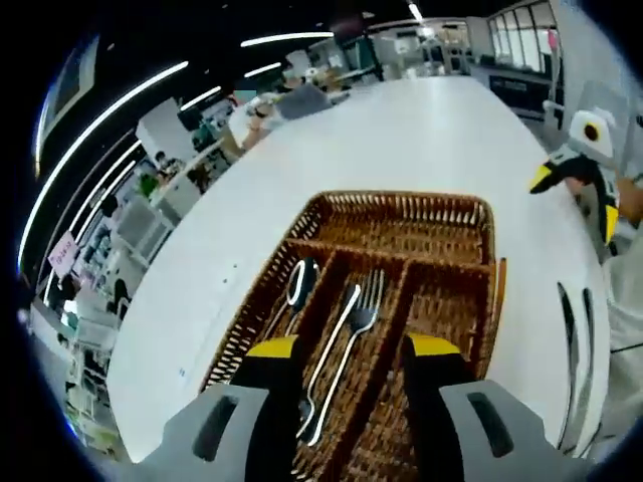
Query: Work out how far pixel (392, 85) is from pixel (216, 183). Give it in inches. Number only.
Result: 46.1
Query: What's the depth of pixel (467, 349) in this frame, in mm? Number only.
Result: 162
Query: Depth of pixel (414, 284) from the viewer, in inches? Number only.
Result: 8.4
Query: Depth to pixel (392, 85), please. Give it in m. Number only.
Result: 1.035
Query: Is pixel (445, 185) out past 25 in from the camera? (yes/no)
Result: No.
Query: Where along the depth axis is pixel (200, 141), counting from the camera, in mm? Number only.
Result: 2464
